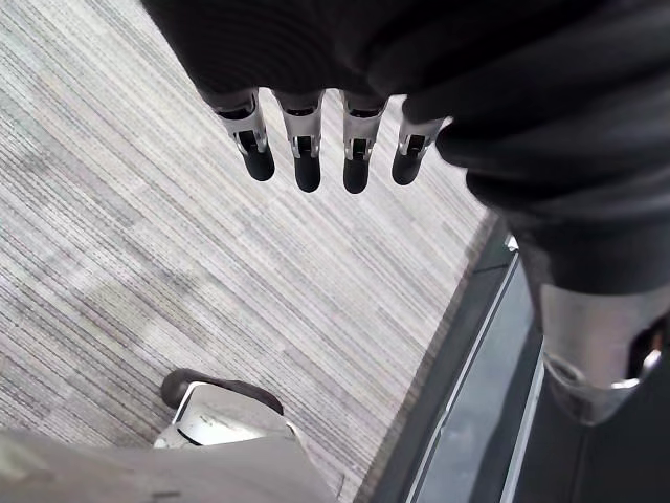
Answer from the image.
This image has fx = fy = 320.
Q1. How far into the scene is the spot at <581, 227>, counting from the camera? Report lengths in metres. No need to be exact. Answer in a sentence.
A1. That's 0.06 m.

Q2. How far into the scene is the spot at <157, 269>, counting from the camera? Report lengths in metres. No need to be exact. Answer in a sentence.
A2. That's 0.50 m.

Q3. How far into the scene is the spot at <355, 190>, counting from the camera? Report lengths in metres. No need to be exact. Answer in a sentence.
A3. That's 0.19 m.

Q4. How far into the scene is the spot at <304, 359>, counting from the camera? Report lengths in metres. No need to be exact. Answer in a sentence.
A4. That's 0.57 m.

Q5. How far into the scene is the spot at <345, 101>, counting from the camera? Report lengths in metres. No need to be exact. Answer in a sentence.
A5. That's 0.13 m.

